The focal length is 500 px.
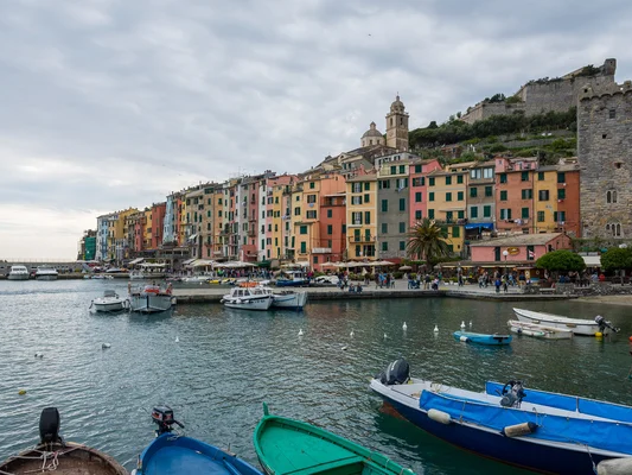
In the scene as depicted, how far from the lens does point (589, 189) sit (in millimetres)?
63521

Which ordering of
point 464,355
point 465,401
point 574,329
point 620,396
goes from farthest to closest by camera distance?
point 574,329 → point 464,355 → point 620,396 → point 465,401

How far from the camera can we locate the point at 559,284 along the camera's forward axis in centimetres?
4976

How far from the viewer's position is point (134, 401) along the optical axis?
690 inches

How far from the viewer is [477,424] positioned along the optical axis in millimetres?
12572

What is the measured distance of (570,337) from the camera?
29661mm

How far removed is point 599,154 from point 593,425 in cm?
6222

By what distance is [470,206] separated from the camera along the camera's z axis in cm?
6853

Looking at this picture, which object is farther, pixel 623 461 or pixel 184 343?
pixel 184 343

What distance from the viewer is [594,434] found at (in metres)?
10.9

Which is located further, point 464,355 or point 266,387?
point 464,355

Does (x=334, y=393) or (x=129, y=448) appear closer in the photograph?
(x=129, y=448)

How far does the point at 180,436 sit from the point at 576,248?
6085 cm

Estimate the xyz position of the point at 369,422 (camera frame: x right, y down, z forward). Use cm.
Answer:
(167, 579, 1560)

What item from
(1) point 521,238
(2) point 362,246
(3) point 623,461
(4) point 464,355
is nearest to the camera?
(3) point 623,461

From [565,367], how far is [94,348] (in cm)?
2404

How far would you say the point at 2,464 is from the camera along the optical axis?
936cm

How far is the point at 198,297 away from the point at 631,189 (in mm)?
53559

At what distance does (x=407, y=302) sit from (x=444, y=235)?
17.1 m

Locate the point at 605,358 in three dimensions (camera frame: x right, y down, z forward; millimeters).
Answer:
(14124, 5881, 24457)

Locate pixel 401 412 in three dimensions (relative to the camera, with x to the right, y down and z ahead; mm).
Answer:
(2587, 5305, 15088)

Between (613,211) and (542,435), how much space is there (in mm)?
60260

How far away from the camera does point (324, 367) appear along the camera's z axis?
884 inches
